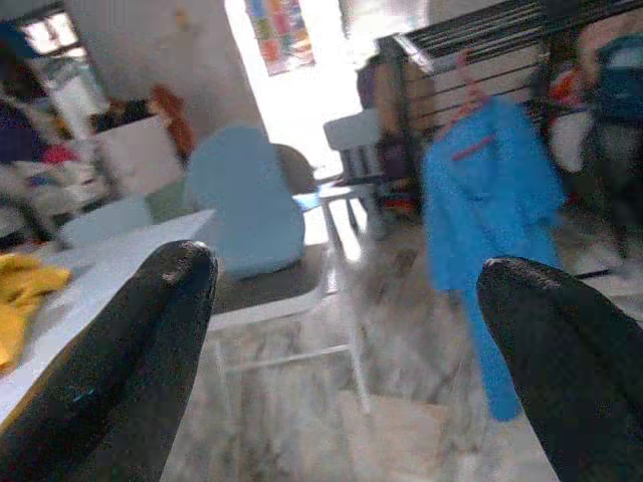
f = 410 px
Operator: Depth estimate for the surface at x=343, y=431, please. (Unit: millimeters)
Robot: approximately 1079 millimeters
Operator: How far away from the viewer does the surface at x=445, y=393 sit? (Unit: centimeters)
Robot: approximately 110.5 centimeters
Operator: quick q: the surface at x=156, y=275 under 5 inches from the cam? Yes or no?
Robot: yes
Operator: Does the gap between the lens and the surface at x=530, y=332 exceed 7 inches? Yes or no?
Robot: no
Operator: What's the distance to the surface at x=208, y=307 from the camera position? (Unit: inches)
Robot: approximately 3.7 inches
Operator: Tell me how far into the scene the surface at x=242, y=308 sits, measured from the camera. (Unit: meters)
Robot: approximately 0.961 meters
